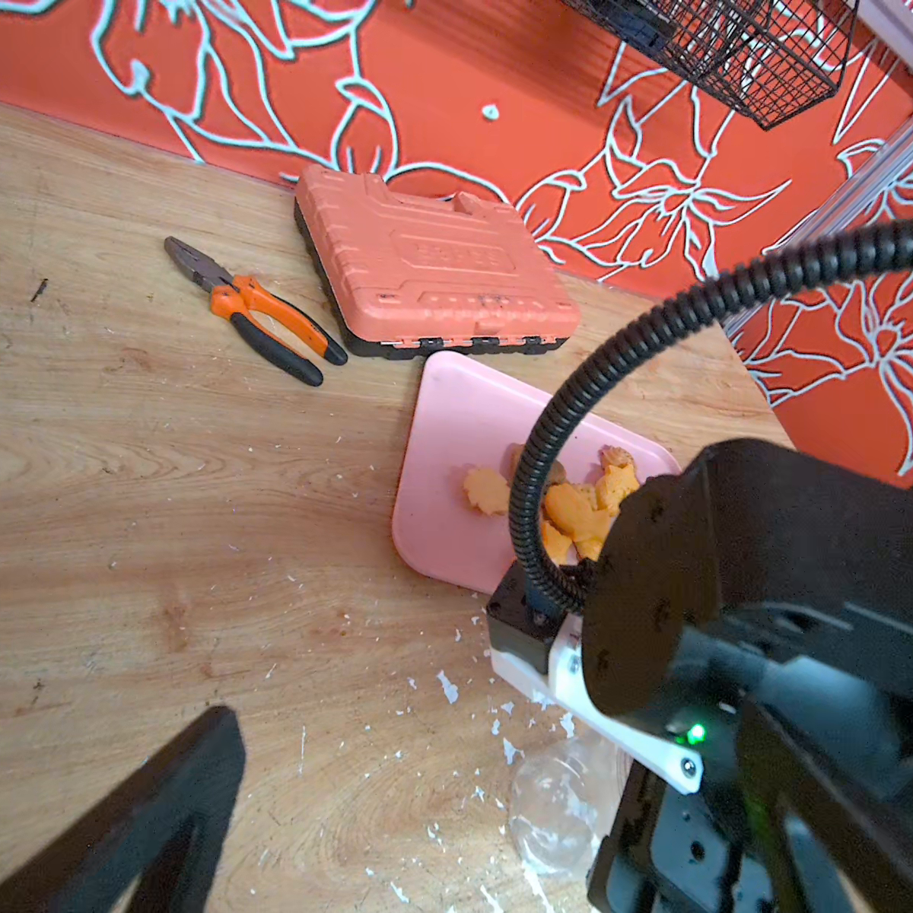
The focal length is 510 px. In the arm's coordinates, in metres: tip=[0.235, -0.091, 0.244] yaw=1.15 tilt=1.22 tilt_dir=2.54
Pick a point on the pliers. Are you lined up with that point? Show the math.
Pliers: pixel (240, 296)
Spot straight below the gripper: (278, 843)
Gap right in the image ~ -0.116 m
Gap up in the image ~ 0.324 m
Image right, in the arm's axes = (cos(yaw), sin(yaw)) = (cos(1.15), sin(1.15)) = (0.408, 0.913)
Image up, in the arm's axes = (-sin(yaw), cos(yaw)) = (-0.913, 0.408)
Move = gap right * image right + gap up * image up = -0.116 * (0.408, 0.913) + 0.324 * (-0.913, 0.408) = (-0.343, 0.026) m
New position = tip + move = (0.235, -0.091) + (-0.343, 0.026) = (-0.108, -0.065) m
Length of the move = sqrt((-0.343)**2 + 0.026**2) = 0.344 m
Lined up (within 0.02 m)? 0.344 >= 0.02, so no
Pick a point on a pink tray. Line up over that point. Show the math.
Pink tray: pixel (478, 410)
Spot straight below the gripper: (278, 843)
Gap right in the image ~ 0.102 m
Gap up in the image ~ 0.312 m
Image right, in the arm's axes = (cos(yaw), sin(yaw)) = (cos(1.15), sin(1.15)) = (0.408, 0.913)
Image up, in the arm's axes = (-sin(yaw), cos(yaw)) = (-0.913, 0.408)
Move = gap right * image right + gap up * image up = 0.102 * (0.408, 0.913) + 0.312 * (-0.913, 0.408) = (-0.243, 0.220) m
New position = tip + move = (0.235, -0.091) + (-0.243, 0.220) = (-0.008, 0.129) m
Length of the move = sqrt((-0.243)**2 + 0.220**2) = 0.328 m
Lined up before moving (within 0.02 m)? 0.328 >= 0.02, so no
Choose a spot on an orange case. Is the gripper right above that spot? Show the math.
Orange case: pixel (437, 271)
Spot straight below the gripper: (278, 843)
Gap right in the image ~ 0.032 m
Gap up in the image ~ 0.402 m
Image right, in the arm's axes = (cos(yaw), sin(yaw)) = (cos(1.15), sin(1.15)) = (0.408, 0.913)
Image up, in the arm's axes = (-sin(yaw), cos(yaw)) = (-0.913, 0.408)
Move = gap right * image right + gap up * image up = 0.032 * (0.408, 0.913) + 0.402 * (-0.913, 0.408) = (-0.354, 0.193) m
New position = tip + move = (0.235, -0.091) + (-0.354, 0.193) = (-0.119, 0.102) m
Length of the move = sqrt((-0.354)**2 + 0.193**2) = 0.403 m
Lined up (within 0.02 m)? 0.403 >= 0.02, so no
